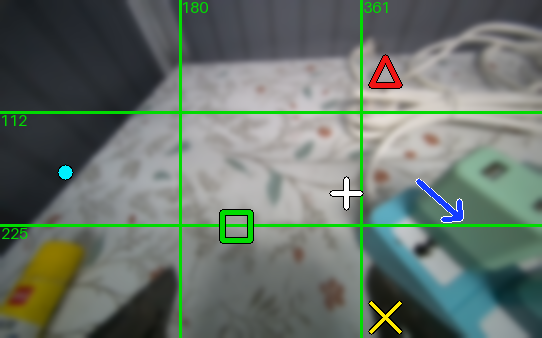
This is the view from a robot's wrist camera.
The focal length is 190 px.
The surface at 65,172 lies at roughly 24.5 cm from the camera.
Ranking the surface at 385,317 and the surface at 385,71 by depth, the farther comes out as the surface at 385,71.
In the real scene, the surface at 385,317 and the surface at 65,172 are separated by 35.8 cm, point to point.
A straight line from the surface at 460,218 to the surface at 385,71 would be 25.9 cm long.
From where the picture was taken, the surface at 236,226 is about 16.3 cm away.
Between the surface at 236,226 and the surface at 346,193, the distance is 10.1 cm.
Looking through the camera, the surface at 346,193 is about 17.0 cm away.
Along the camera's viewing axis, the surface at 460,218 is 9.0 cm out.
